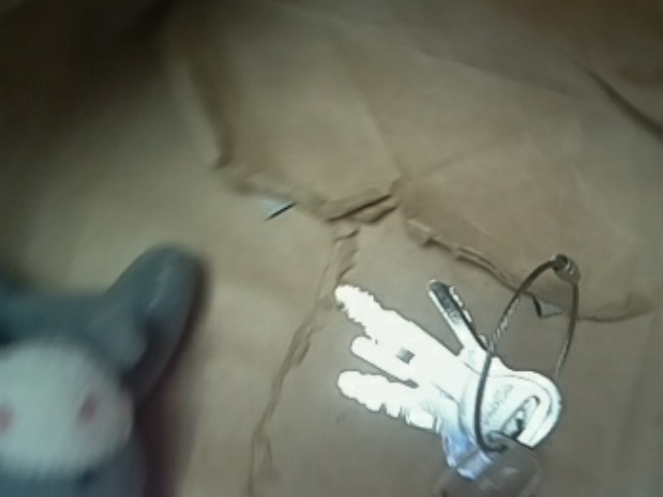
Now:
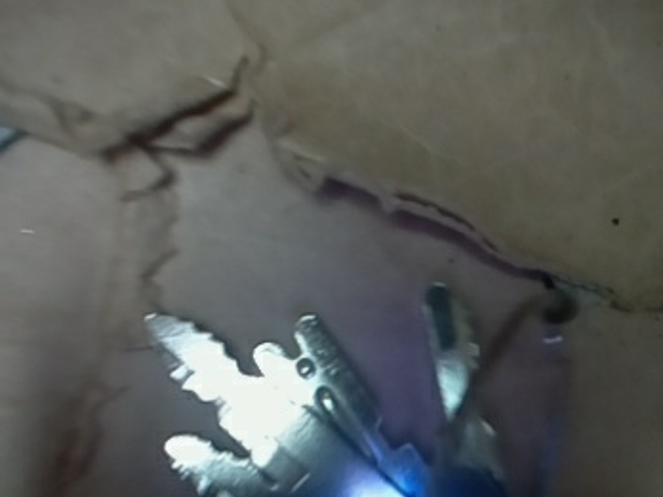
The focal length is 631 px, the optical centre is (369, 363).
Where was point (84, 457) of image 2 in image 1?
[302, 354]
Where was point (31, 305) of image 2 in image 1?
[288, 282]
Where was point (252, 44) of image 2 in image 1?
[401, 173]
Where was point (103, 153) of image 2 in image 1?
[330, 219]
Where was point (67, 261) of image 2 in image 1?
[306, 265]
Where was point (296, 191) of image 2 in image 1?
[413, 243]
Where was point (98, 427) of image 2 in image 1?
[310, 341]
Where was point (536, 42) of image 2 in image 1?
[541, 180]
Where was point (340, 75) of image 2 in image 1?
[440, 190]
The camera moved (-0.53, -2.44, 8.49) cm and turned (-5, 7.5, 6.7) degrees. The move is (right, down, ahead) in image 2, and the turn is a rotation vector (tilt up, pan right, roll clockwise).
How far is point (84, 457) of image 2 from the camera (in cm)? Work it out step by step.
Same point in image 1: (302, 354)
Lens distortion: small
Without the rotation = (302, 354) rotated by (5, -7.5, -6.7) degrees = (213, 311)
Disparity in y = 311 - 457 = -146 px
Pixels from centre = 311 - 363 = -52 px
Depth = (focal length * move down - pixels from centre * move ahead) / disparity = (631 * (-2.44) - (-52) * 8.49) / (-146) = (-1539.64 - (-441.48)) / (-146) = -1098.16 / (-146) = 7.5 cm
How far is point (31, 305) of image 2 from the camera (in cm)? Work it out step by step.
Same point in image 1: (288, 282)
Lens distortion: too large to triangulate
Depth ~ 7.4 cm
